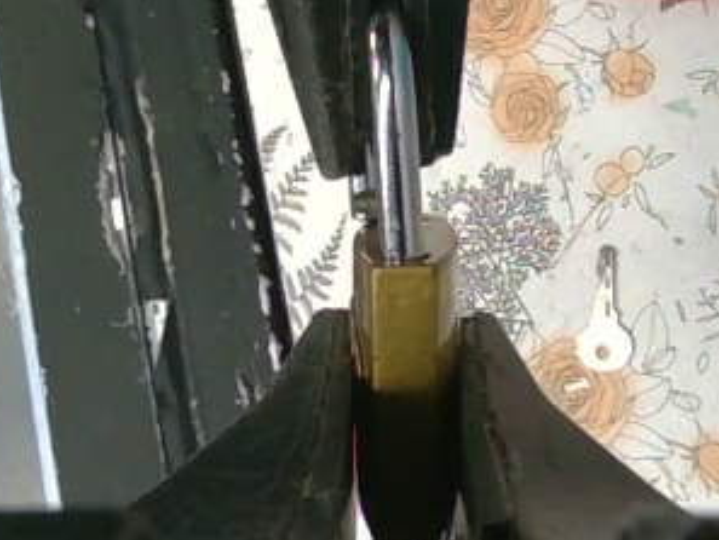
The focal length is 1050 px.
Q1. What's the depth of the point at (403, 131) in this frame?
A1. 11.3 cm or so.

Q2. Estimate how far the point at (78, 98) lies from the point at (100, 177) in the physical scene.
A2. Best guess: 4.0 cm.

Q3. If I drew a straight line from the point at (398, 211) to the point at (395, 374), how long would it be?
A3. 1.7 cm or so.

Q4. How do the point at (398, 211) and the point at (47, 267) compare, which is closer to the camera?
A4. The point at (398, 211), it seems.

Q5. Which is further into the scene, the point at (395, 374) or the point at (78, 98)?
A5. I think the point at (78, 98).

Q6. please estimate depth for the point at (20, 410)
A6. 48.3 cm from the camera.

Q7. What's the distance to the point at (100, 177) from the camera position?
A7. The depth is 46.6 cm.

